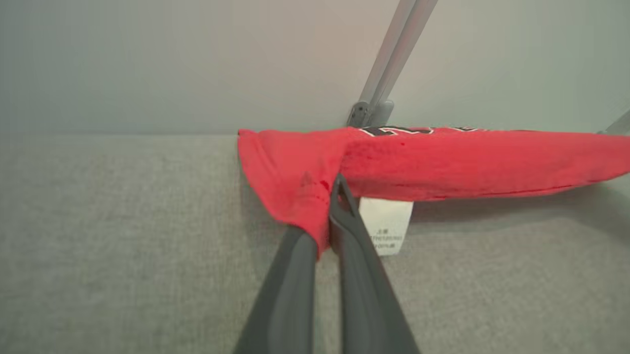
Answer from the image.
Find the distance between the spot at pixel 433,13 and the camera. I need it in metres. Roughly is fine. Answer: approx. 0.41 m
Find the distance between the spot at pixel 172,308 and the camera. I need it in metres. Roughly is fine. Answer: approx. 0.10 m
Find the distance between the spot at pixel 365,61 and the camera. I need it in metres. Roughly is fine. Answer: approx. 0.44 m
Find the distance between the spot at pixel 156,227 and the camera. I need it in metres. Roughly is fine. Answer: approx. 0.12 m
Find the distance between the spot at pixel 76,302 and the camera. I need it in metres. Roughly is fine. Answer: approx. 0.09 m
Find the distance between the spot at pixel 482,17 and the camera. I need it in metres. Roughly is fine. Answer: approx. 0.43 m
